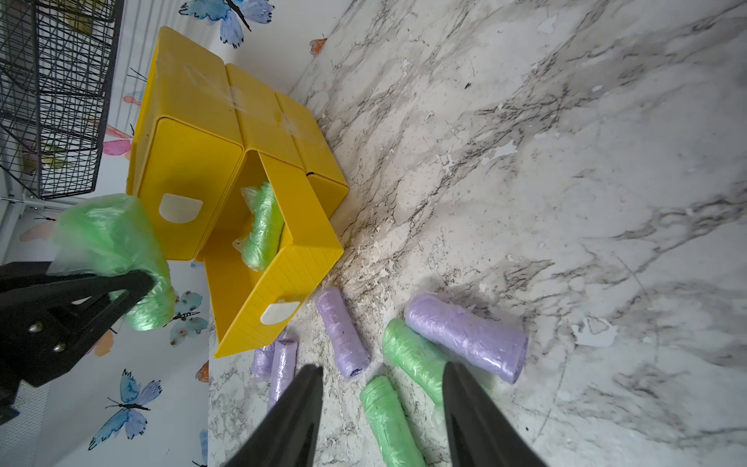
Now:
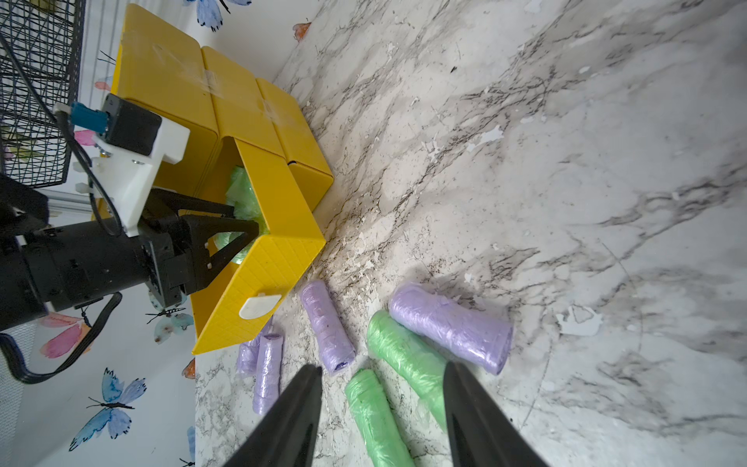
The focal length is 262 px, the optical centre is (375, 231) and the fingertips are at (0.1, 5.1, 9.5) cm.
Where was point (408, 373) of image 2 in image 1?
[424, 380]
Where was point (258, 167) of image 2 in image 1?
[280, 179]
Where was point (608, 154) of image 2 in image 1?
[622, 170]
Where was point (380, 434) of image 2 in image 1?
[395, 441]
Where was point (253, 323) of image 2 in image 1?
[272, 329]
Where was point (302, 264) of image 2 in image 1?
[321, 272]
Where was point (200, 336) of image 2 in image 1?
[222, 341]
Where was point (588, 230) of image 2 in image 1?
[603, 244]
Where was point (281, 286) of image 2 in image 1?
[300, 293]
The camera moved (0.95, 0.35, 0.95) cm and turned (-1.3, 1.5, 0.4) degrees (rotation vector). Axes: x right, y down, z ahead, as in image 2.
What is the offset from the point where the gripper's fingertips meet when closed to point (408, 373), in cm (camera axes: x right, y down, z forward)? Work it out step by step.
Same point in image 1: (424, 380)
Lens distortion: small
With the camera's turn undone = (424, 380) rotated by (1.3, -1.5, -0.4) degrees = (417, 371)
Shift in x = 417 − 408 = 9 px, too small to triangulate
Depth ≈ 22.9 cm
Right of the camera ≈ 2.9 cm
Down from the camera ≈ 11.5 cm
From the fingertips = (right, down, depth) − fingertips = (2.9, 11.5, 22.9) − (0.1, 5.1, 9.5) = (2.8, 6.4, 13.4) cm
Is that point where the fingertips would close? no
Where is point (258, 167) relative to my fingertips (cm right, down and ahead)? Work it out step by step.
Same point in image 1: (280, 179)
Lens distortion: small
With the camera's turn undone = (280, 179) rotated by (1.3, -1.5, -0.4) degrees = (271, 173)
Shift in x = 271 − 258 = 13 px
Pixels from centre = 271 − 375 = -104 px
Depth = (focal length × move right − pixels from centre × move ahead) ÷ shift = (262 × 0.95 − (-104) × 0.95) ÷ 13 = (248.9 − (-98.8)) ÷ 13 = 347.7 ÷ 13 = 26.7 cm
Right of the camera ≈ -12.0 cm
Down from the camera ≈ -6.1 cm
From the fingertips = (right, down, depth) − fingertips = (-12.0, -6.1, 26.7) − (0.1, 5.1, 9.5) = (-12.1, -11.2, 17.2) cm
Is that point where the fingertips would close? no
